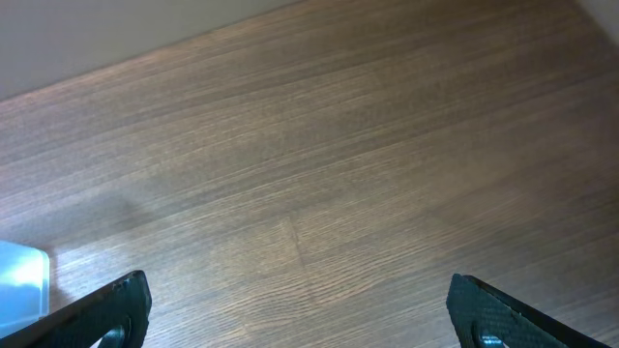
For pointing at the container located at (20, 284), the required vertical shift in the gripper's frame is down.
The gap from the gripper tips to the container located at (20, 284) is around 35.7 centimetres.
